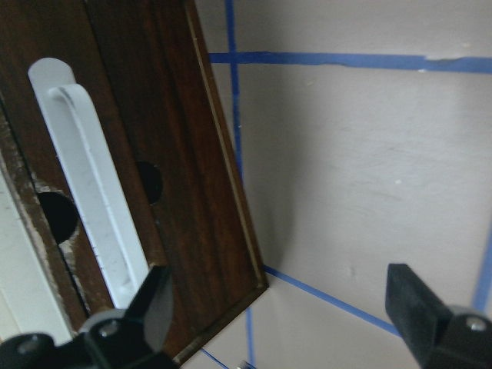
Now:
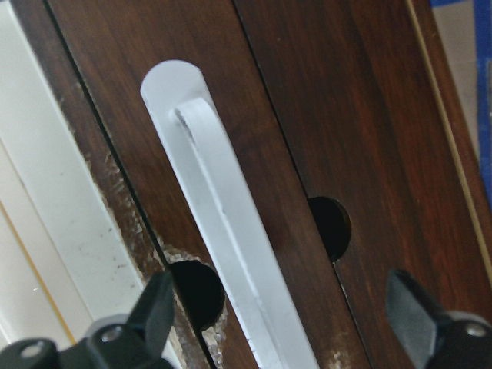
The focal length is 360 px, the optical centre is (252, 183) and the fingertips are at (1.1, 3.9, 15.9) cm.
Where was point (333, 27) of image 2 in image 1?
[155, 61]
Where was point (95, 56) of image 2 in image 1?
out of view
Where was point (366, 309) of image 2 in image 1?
[171, 236]
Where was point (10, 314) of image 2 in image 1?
out of view
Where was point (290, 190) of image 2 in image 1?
[125, 154]
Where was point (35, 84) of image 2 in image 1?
out of view
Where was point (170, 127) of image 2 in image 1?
[48, 100]
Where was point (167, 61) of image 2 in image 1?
[48, 58]
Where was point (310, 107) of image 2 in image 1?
[139, 105]
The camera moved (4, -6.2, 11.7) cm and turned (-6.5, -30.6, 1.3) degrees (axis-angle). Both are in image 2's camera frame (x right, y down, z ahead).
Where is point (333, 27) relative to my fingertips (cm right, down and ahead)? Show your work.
Match in image 1: (155, 61)
Lens distortion: small
Without the rotation = (155, 61) rotated by (6.5, 30.6, -1.3) degrees = (349, 13)
Shift in x = 349 - 333 = 16 px
Pixels from centre = 349 - 252 = 97 px
Depth = (focal length × move right - pixels from centre × move ahead) / shift = (360 × 4 - 97 × 11.7) / 16 = (1440 - 1134.9) / 16 = 305.1 / 16 = 19.1 cm
Right of the camera = (x - centre x) × depth / focal length = (333 - 252) × 19.1 / 360 = 4.3 cm
Down from the camera = (y - centre y) × depth / focal length = (27 - 183) × 19.1 / 360 = -8.3 cm
Offset = (right, down, depth) - fingertips = (4.3, -8.3, 19.1) - (1.1, 3.9, 15.9) = (3.2, -12.2, 3.2) cm
If I closed now, would that point be between the fingertips? no
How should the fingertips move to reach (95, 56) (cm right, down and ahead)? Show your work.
Match in image 1: out of view, so can't triangulate
Estimated depth ≈ 16.1 cm
Right of the camera = (x - centre x) × depth / focal length = (95 - 252) × 16.1 / 360 = -7.0 cm
Down from the camera = (y - centre y) × depth / focal length = (56 - 183) × 16.1 / 360 = -5.7 cm
Offset = (right, down, depth) - fingertips = (-7.0, -5.7, 16.1) - (1.1, 3.9, 15.9) = (-8.1, -9.6, 0.2) cm
If I closed now, would that point be between the fingertips? no
